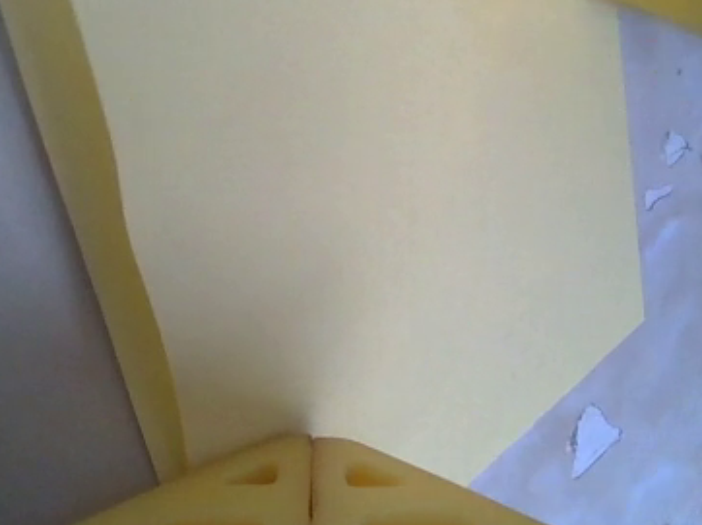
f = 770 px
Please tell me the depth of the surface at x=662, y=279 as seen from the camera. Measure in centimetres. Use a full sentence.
From where the picture was taken, the surface at x=662, y=279 is about 15.5 cm away.
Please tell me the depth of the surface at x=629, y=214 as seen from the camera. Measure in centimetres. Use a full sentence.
From where the picture was taken, the surface at x=629, y=214 is about 14.2 cm away.
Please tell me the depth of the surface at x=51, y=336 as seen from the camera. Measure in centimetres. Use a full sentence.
From where the picture was taken, the surface at x=51, y=336 is about 7.3 cm away.
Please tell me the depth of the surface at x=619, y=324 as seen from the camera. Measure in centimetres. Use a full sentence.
From where the picture was taken, the surface at x=619, y=324 is about 14.6 cm away.
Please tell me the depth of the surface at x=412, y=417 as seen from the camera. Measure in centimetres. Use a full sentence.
From where the picture was taken, the surface at x=412, y=417 is about 11.1 cm away.
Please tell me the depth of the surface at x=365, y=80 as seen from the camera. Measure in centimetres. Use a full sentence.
From where the picture was taken, the surface at x=365, y=80 is about 9.3 cm away.
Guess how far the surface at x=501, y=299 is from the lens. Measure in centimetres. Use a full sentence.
The range from the camera to the surface at x=501, y=299 is 12.0 cm.
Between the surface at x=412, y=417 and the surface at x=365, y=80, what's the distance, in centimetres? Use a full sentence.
Measured in 3D, the distance from the surface at x=412, y=417 to the surface at x=365, y=80 is 4.8 cm.
